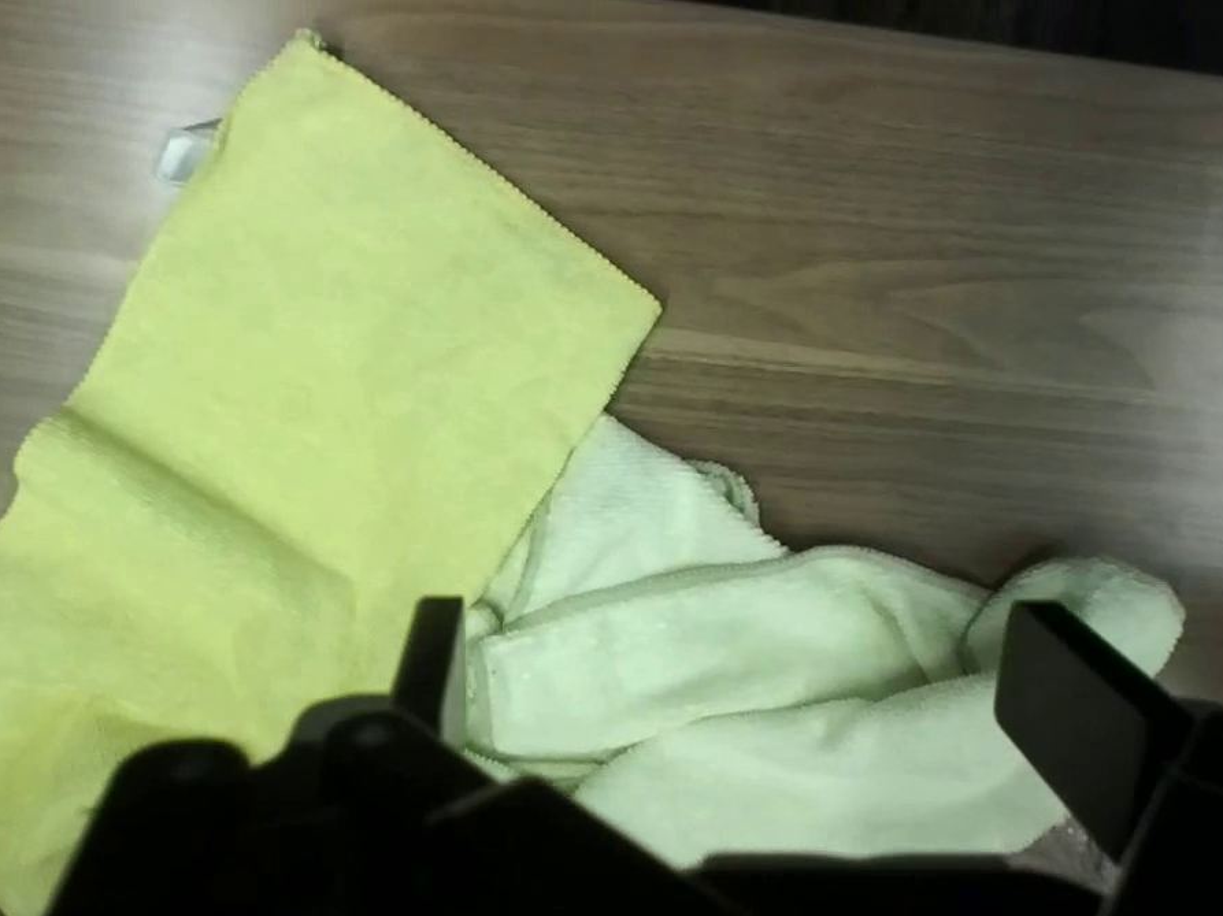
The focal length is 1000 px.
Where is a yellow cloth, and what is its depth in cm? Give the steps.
Pixel: (289, 467)
Endpoints: (1, 907), (478, 162)
Apparent size = √((478 - 1)² + (907 - 162)²) = 885 px
Real size ≈ 33.0 cm
Distance = focal length × real size / apparent size = 1000 × 33.0 / 885 = 37.3 cm
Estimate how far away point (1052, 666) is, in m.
0.14
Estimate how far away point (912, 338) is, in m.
0.35
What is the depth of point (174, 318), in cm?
34.7
